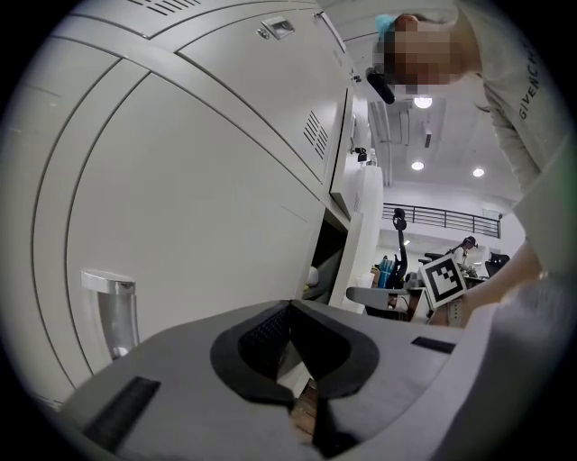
Prompt: How do the spot at pixel (230, 174) and the spot at pixel (325, 175) compare, which is closer to the camera?
Response: the spot at pixel (230, 174)

Prompt: The spot at pixel (336, 185) or the spot at pixel (277, 172): which one is nearer the camera?
Response: the spot at pixel (277, 172)

Prompt: please estimate depth for the spot at pixel (197, 210)
No need to be exact.
Response: 4 inches

Prompt: Distance of the spot at pixel (242, 132) from the lens? No need to be exact.
Response: 4 inches

Prompt: Compute the depth of the spot at pixel (314, 304) in camera coordinates. No need to be exact.
Response: 4 inches

